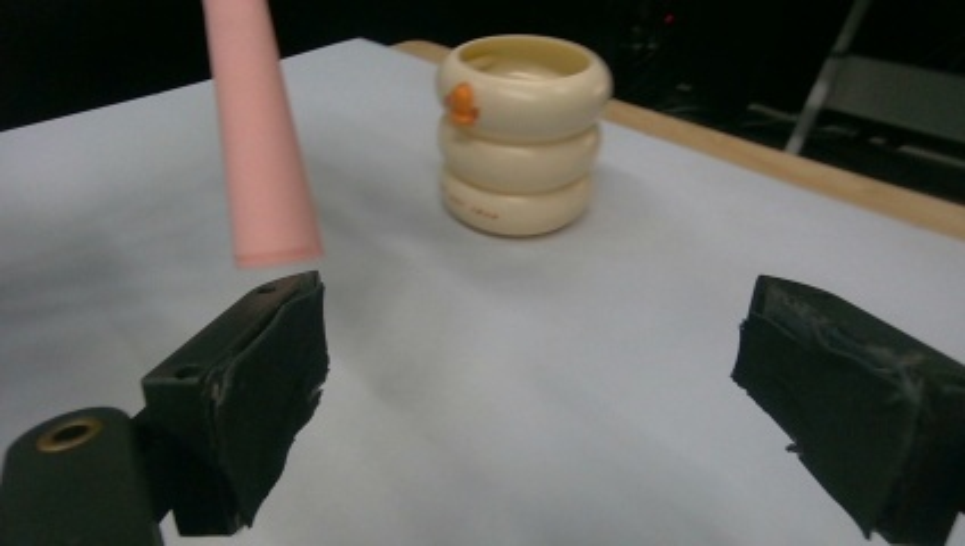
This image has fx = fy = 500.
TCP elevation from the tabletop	113mm
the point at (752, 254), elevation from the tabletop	0mm
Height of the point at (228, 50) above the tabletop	137mm
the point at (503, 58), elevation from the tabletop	86mm
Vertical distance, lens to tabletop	191mm
